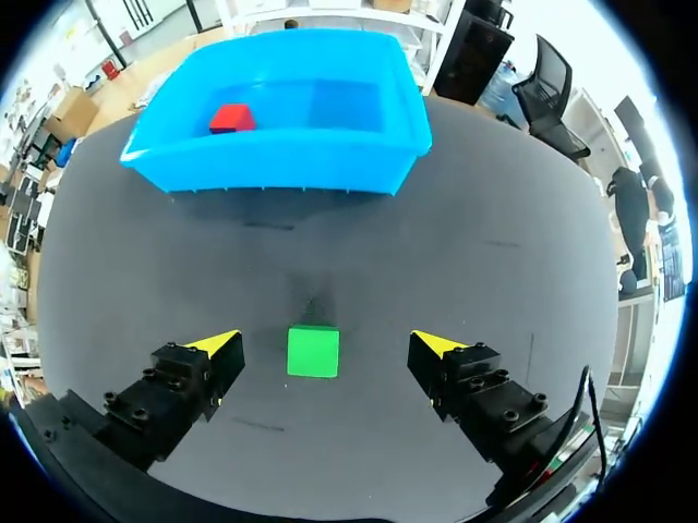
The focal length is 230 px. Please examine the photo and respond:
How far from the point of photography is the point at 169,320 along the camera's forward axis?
0.15 m

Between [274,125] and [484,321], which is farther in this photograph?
[274,125]

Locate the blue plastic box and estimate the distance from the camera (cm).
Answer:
(273, 170), 14.8 cm

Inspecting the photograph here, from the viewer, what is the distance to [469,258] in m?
0.17

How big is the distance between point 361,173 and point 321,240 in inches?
2.16

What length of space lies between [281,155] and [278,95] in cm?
12.9

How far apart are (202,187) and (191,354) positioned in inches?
6.07

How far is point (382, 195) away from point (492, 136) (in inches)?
6.94

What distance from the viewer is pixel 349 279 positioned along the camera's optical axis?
15.9 cm

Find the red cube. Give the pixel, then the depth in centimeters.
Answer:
[231, 118], 15.7 centimeters

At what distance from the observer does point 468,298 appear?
0.517ft

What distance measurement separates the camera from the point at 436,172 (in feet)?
0.59

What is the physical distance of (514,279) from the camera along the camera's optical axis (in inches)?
6.35

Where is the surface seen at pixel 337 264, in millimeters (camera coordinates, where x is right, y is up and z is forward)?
(1, -7, 161)

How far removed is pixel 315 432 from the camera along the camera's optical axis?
13.3 centimetres

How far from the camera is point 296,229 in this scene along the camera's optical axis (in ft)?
0.55

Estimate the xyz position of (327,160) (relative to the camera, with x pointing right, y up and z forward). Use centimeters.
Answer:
(-0.5, 5.9, 13.6)

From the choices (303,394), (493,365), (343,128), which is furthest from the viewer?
(343,128)

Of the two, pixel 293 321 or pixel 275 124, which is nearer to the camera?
pixel 293 321
